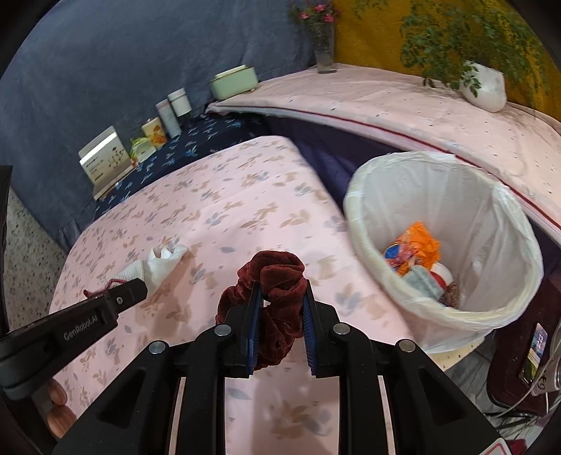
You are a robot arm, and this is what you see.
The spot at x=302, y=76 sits 0.82 m from the camera.
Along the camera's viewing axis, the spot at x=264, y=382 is 0.14 m out.
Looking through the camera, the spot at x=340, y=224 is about 0.23 m away.
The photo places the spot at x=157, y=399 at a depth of 0.04 m.
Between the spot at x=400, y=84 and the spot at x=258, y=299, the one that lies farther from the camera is the spot at x=400, y=84.
